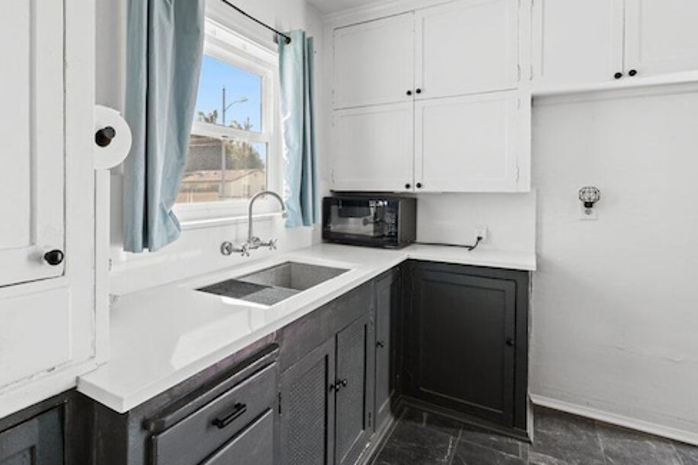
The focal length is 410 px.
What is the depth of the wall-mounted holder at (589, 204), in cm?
243.0
